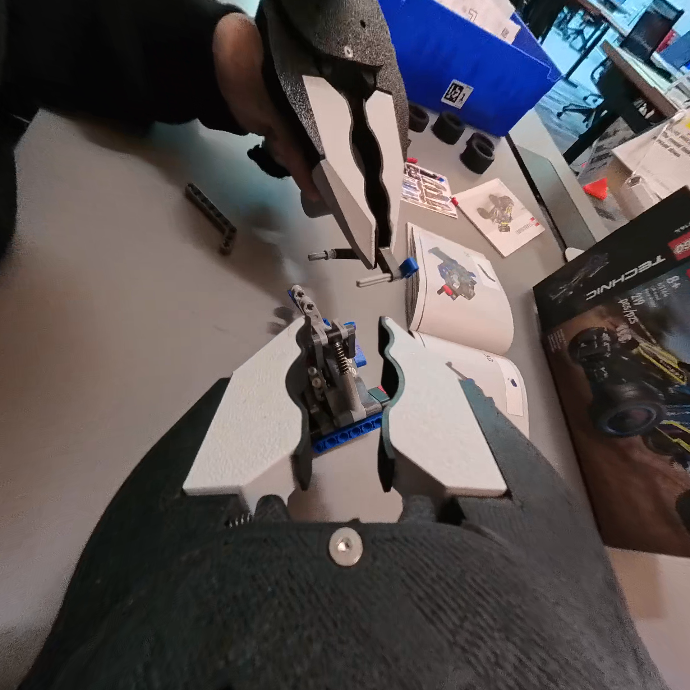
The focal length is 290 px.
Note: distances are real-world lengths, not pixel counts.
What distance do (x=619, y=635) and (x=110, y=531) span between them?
8.7 cm

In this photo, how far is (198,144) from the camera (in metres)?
0.254

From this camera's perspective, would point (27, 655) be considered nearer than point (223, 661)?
No

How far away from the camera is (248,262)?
0.726 ft

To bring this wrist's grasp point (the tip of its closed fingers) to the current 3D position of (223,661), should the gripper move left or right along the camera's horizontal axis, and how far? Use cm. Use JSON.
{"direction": "left", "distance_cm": 1.6}

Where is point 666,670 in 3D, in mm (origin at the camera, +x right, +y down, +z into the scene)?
(226, 229, 203)

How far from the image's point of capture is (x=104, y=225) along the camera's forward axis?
19.2 centimetres

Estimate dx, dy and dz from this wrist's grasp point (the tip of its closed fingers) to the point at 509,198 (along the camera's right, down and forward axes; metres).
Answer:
(0.239, -0.199, 0.268)

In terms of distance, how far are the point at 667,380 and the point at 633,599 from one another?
167 mm

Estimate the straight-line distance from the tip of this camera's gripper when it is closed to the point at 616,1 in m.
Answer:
7.911

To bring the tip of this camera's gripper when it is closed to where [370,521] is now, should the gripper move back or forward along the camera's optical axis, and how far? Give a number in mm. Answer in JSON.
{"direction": "forward", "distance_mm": 23}

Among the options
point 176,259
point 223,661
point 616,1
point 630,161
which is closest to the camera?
point 223,661

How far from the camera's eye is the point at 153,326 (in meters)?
0.178

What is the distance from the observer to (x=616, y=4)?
14.442ft

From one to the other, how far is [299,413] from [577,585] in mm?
64

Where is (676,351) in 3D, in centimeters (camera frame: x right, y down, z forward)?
(24.0, 0.5, 21.0)

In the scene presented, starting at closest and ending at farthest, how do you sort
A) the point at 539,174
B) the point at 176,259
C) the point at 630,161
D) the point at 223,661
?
1. the point at 223,661
2. the point at 176,259
3. the point at 630,161
4. the point at 539,174

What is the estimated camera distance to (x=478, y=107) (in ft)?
1.542

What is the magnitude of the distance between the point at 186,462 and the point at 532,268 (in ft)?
1.403

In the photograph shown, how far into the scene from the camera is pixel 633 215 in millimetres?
320

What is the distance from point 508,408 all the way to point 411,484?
205 millimetres

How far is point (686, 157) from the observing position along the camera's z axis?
0.305m

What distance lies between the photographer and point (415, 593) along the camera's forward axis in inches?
1.75

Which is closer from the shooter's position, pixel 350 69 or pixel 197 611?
pixel 197 611

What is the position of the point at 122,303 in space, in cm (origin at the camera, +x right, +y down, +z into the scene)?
(-13.6, -2.5, 17.6)

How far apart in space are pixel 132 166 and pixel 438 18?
0.413 meters

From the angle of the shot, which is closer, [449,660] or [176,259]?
[449,660]
